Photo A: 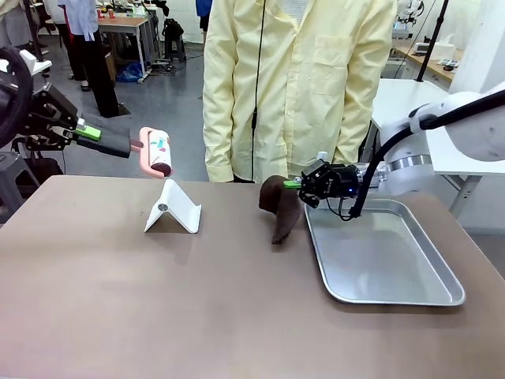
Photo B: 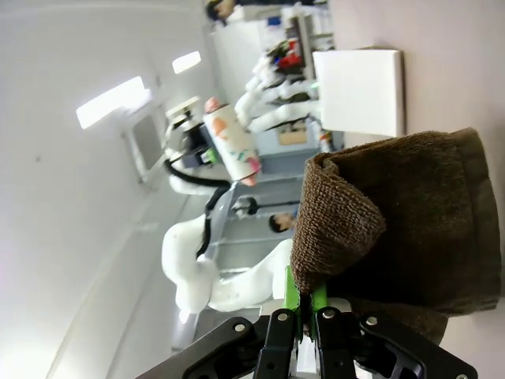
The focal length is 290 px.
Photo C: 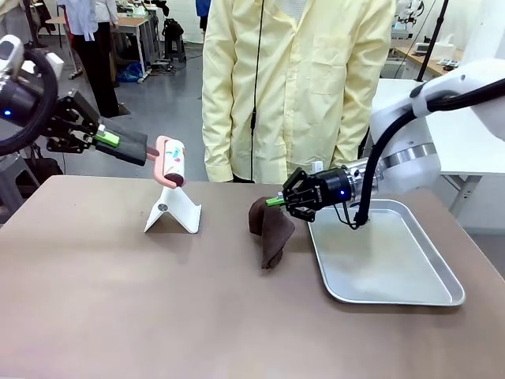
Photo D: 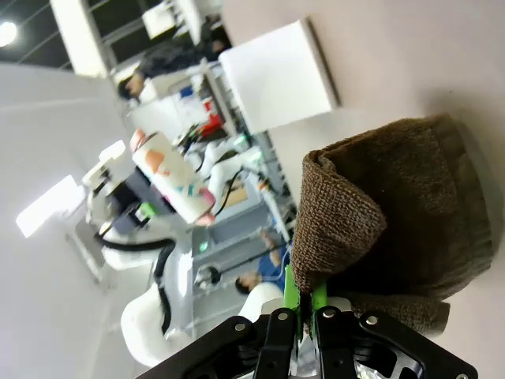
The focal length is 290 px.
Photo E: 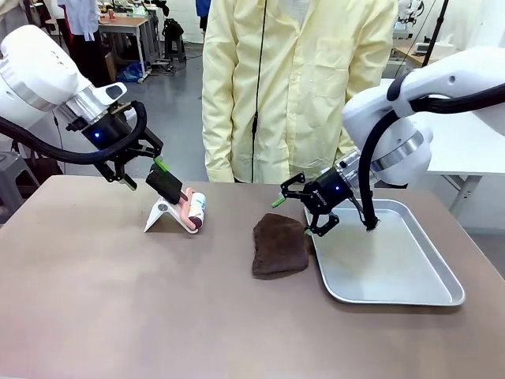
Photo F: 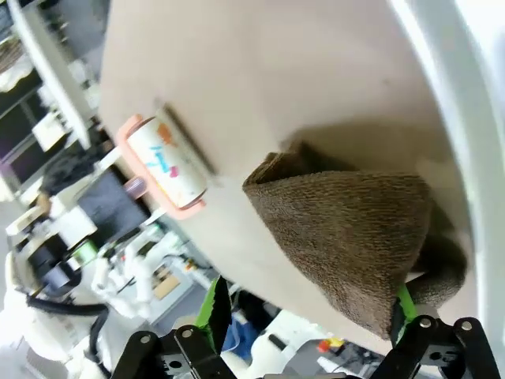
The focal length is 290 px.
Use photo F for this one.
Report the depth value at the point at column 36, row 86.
~13.8 feet
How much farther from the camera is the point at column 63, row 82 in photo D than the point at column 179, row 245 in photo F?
3.7 feet
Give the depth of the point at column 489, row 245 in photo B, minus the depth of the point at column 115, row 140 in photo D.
-14.5 feet
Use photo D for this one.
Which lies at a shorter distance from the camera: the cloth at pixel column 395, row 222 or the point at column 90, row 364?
The cloth at pixel column 395, row 222
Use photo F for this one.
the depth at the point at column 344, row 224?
~0.4 feet
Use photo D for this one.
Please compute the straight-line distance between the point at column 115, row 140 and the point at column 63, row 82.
~4.9 feet
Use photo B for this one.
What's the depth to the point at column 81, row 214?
~6.3 feet
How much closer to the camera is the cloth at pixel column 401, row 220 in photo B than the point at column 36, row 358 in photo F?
5.8 feet
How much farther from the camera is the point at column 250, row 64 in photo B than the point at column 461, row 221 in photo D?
17.6 feet
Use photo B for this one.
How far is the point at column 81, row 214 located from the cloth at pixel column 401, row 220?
~7.4 feet
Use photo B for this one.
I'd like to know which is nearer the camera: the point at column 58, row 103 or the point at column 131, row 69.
The point at column 58, row 103
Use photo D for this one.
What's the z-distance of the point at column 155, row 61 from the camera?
~6.6 feet
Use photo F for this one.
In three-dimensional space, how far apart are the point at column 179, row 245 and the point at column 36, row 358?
~6.3 feet
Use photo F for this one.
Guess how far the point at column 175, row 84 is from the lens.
~0.9 feet
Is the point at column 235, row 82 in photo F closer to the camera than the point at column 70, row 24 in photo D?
Yep
